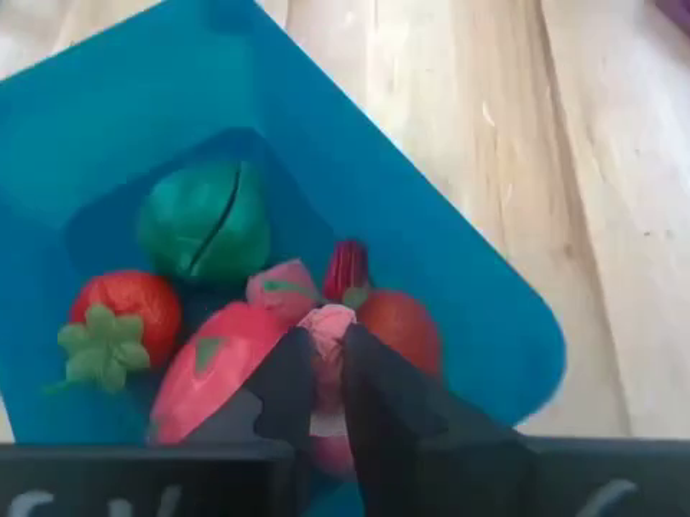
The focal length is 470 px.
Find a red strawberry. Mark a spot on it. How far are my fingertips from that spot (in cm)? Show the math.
Where the fingertips would meet: at (328, 339), depth ≈ 10.9 cm
Red strawberry: at (117, 339), depth ≈ 15.2 cm
Forward = object depth - fingertip depth = 15.2 - 10.9 = 4.3 cm
Right of the fingertips ≈ -6.5 cm
Down from the fingertips ≈ 0.7 cm
Straight-line distance = sqrt(forward^2 + right^2 + down^2) = sqrt(4.3^2 + (-6.5)^2 + 0.7^2) = 7.8 cm
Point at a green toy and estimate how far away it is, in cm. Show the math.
Pixel: (203, 223)
Edge pixels: (138, 224), (268, 224)
Size in pixels = 268 - 138 = 130 px
Physical size ≈ 4.8 cm
Depth = focal length * physical size / size in pixels = 470 * 4.8 / 130 = 17.4 cm
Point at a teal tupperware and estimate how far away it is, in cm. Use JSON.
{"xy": [190, 86], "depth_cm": 20.4}
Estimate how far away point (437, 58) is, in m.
0.239
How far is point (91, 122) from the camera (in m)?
0.191
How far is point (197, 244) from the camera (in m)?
0.161
